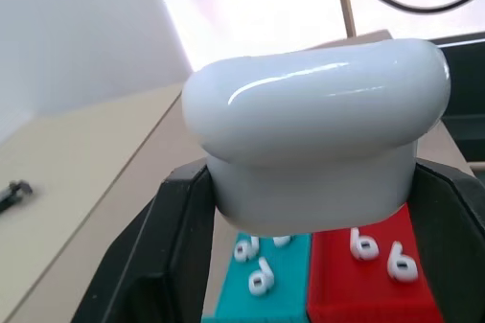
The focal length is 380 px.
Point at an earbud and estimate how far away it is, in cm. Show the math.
Location: (364, 249)
Opposite edges: (350, 243), (376, 243)
Size in pixels = 376 − 350 = 26 px
True size ≈ 1.7 cm
Distance from the camera = focal length × true size ÷ size in pixels = 380 × 1.7 ÷ 26 = 24.8 cm
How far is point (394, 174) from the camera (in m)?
0.09
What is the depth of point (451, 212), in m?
0.07
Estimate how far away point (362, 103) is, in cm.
6.9
